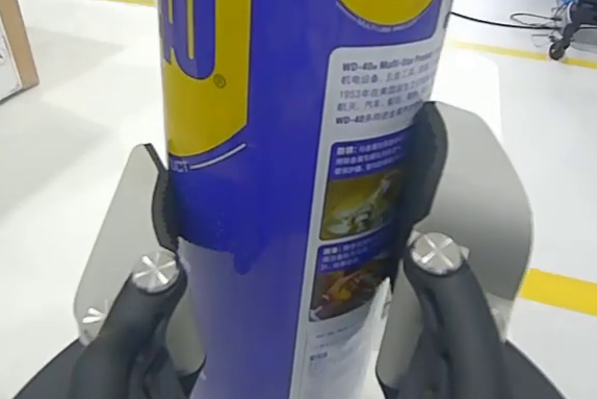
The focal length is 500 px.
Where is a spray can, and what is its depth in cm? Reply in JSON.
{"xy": [302, 11], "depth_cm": 8.2}
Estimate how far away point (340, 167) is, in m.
0.097
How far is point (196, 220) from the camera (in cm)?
10.9
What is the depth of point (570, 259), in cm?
115.3
